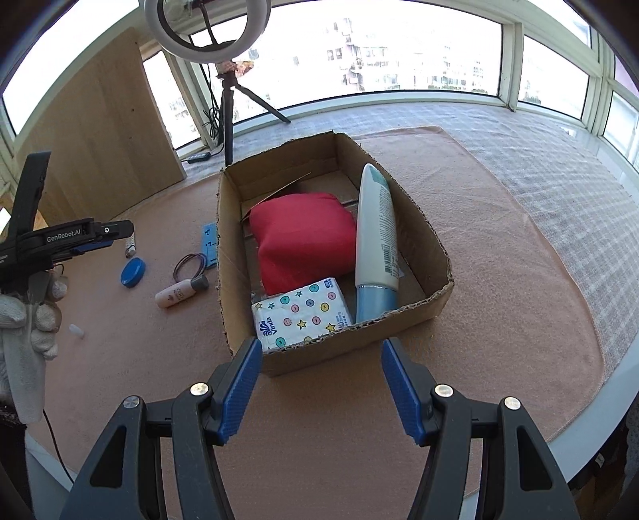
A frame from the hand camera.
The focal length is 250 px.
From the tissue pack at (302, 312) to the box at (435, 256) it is 11.4 cm.
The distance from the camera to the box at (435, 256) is 17.9 cm.
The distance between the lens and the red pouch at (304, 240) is 20.5 cm.
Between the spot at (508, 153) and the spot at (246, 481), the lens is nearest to the spot at (246, 481).
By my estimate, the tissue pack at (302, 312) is 18.8 cm from the camera.
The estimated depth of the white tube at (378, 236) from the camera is 18.2 cm.
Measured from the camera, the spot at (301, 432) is 17.0 cm away.
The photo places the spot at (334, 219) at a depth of 22.5 cm.
